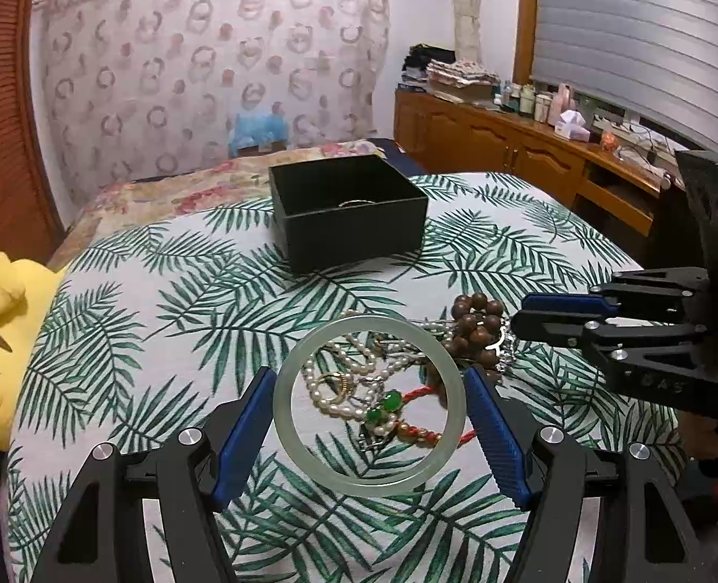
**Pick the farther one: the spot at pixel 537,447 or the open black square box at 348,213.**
the open black square box at 348,213

